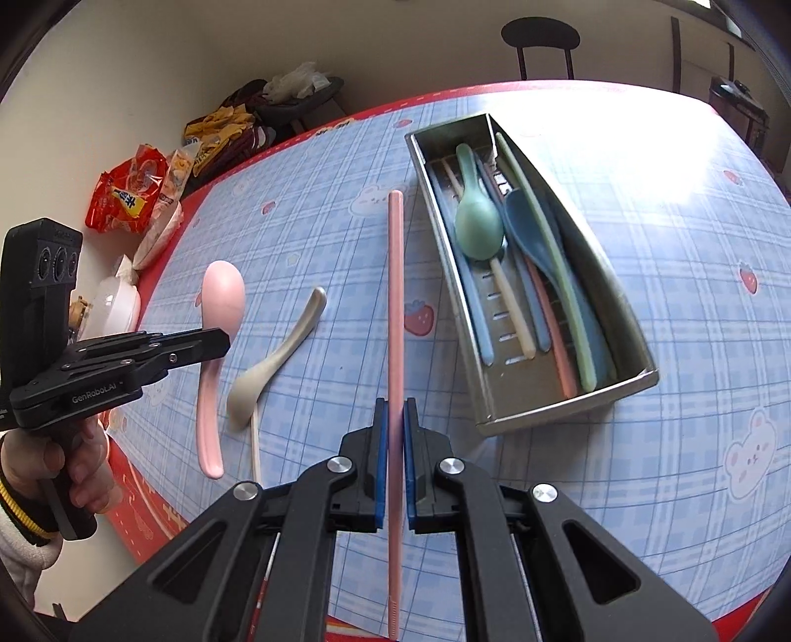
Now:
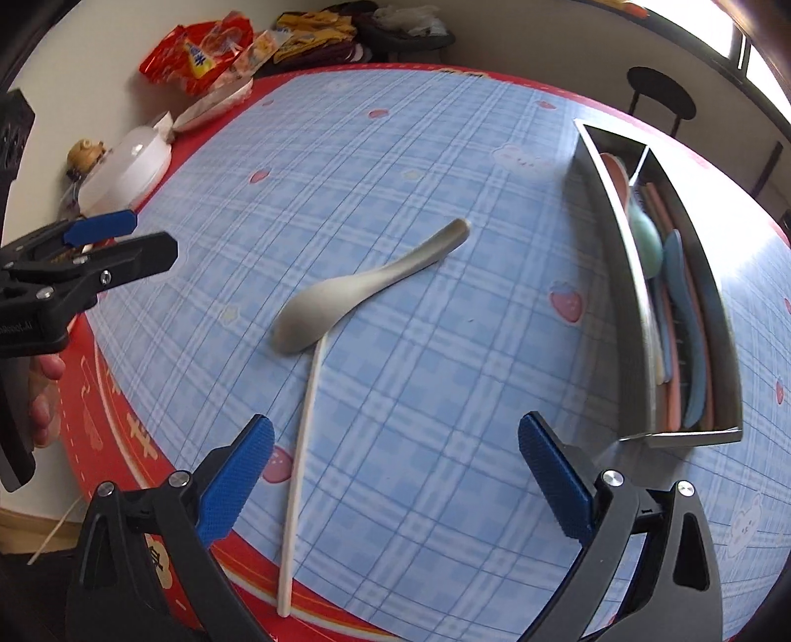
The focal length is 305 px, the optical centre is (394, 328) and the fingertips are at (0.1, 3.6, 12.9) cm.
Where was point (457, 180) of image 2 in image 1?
[323, 248]
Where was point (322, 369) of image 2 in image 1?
[259, 435]
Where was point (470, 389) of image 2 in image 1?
[349, 422]
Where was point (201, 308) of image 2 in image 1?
[187, 415]
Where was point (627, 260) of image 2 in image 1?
[443, 259]
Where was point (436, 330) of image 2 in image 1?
[319, 384]
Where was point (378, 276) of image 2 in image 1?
[274, 358]
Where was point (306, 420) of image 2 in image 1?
[256, 473]
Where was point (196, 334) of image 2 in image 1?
[188, 434]
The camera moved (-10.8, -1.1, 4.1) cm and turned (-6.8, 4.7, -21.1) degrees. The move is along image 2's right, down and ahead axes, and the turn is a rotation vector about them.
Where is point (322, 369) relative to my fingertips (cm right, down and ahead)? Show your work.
In image 1: (259, 435)
Lens distortion: too large to triangulate
Estimated depth ≈ 18.3 cm
Right of the camera = (x − centre x) × depth / focal length = (322 − 394) × 18.3 / 305 = -4.3 cm
Down from the camera = (y − centre y) × depth / focal length = (369 − 328) × 18.3 / 305 = 2.5 cm
From the fingertips = (right, down, depth) − fingertips = (-4.3, 2.5, 18.3) − (0.1, 3.6, 12.9) = (-4.4, -1.1, 5.4) cm
If I closed now, would that point be between the fingertips? no
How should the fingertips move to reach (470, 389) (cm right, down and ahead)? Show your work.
In image 1: (349, 422)
Lens distortion: small
With the camera's turn undone = (349, 422) rotated by (6.8, -4.7, 21.1) degrees = (301, 359)
Disparity in x = 301 − 470 = -169 px
Pixels from centre = 301 − 394 = -93 px
Depth = (focal length × move right − pixels from centre × move ahead) / disparity = (305 × (-10.8) − (-93) × 4.1) / (-169) = (-3294 − (-381.3)) / (-169) = -2912.7 / (-169) = 17.2 cm
Right of the camera ≈ 4.5 cm
Down from the camera ≈ 3.6 cm
From the fingertips = (right, down, depth) − fingertips = (4.5, 3.6, 17.2) − (0.1, 3.6, 12.9) = (4.4, 0.0, 4.3) cm
If I closed now, would that point be between the fingertips? no
